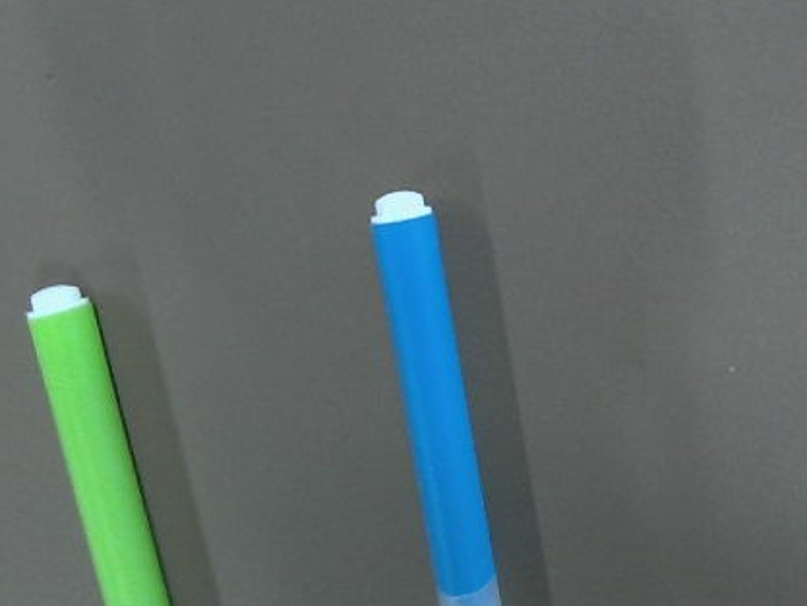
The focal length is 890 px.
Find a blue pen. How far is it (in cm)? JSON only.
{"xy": [403, 225], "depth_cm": 21.2}
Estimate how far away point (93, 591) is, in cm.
24.3
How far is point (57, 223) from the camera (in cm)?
23.8
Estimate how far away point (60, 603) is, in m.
0.245
